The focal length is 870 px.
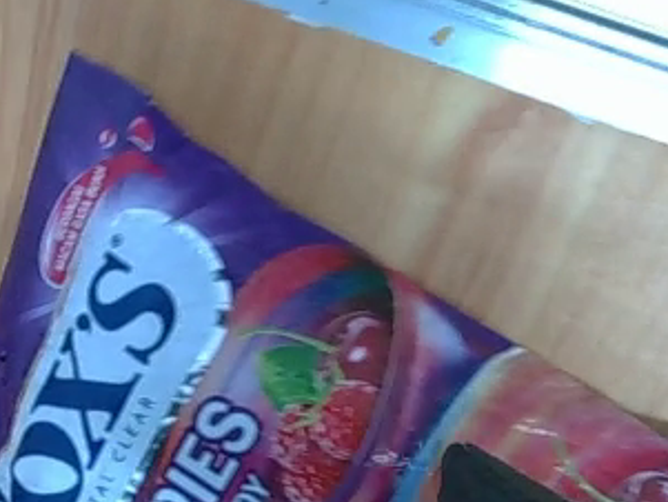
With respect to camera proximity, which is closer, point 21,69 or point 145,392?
point 145,392

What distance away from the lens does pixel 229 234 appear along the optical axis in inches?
6.32

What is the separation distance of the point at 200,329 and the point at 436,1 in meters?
0.078

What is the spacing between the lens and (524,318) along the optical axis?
0.592ft

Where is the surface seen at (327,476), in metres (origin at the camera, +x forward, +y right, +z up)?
(0.157, -0.001, -0.042)

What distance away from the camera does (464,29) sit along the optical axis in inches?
6.93

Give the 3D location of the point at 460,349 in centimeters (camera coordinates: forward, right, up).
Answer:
(15.9, 2.2, -1.8)

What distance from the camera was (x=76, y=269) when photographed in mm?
164

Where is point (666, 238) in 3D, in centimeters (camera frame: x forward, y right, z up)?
(17.6, 6.3, 0.2)

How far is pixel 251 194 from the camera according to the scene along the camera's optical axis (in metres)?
0.165

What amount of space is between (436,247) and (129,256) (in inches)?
2.43

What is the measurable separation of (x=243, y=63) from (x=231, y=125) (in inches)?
0.49

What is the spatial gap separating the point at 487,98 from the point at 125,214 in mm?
73

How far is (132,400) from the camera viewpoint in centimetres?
16.1

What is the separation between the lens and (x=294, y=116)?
7.05 inches

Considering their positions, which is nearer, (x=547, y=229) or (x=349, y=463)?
(x=349, y=463)

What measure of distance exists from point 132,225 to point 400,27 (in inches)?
2.56

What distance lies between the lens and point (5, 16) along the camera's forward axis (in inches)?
7.13

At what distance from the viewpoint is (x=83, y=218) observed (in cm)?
16.6

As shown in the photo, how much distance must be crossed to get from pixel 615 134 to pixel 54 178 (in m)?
0.109
